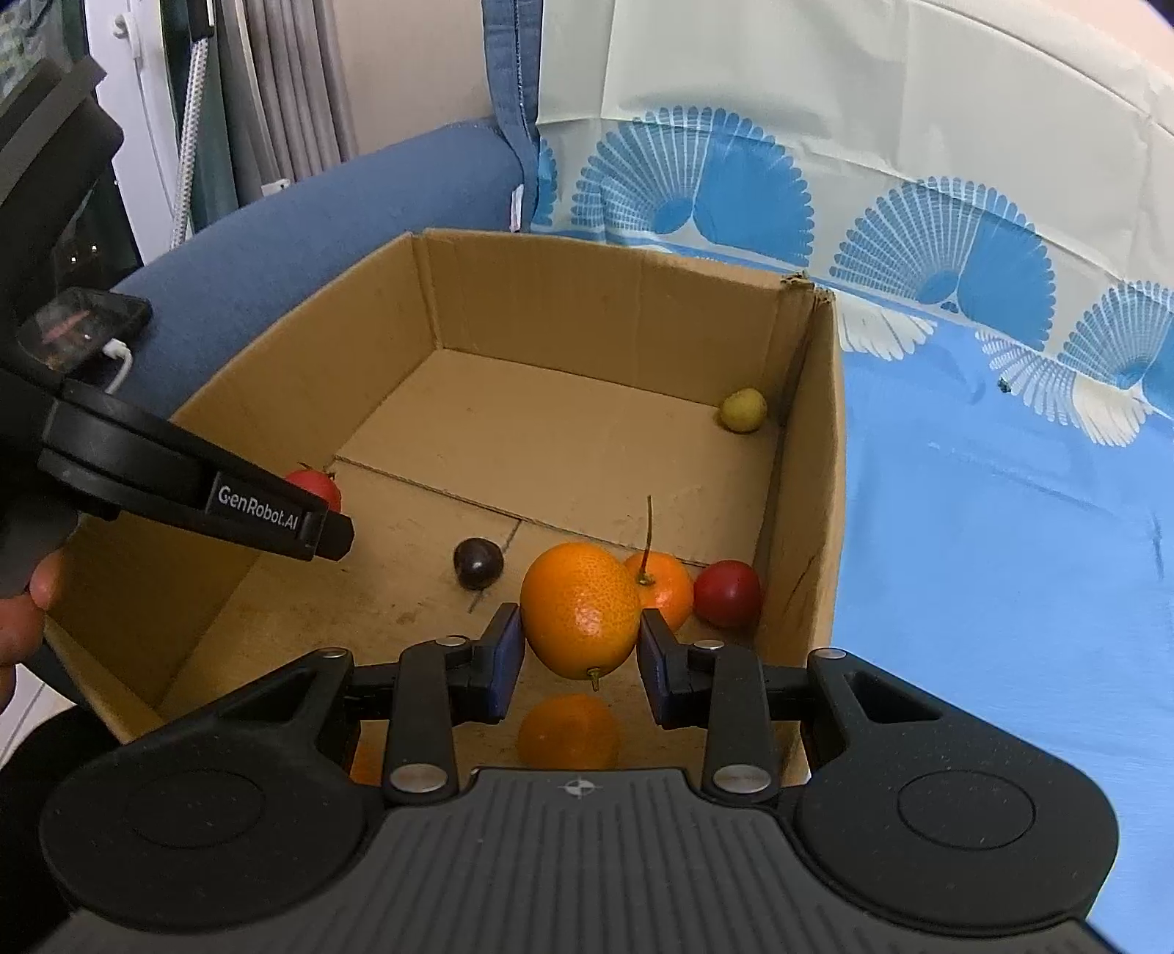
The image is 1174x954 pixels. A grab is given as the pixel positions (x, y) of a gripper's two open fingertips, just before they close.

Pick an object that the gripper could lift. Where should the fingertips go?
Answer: [[436, 581], [524, 557]]

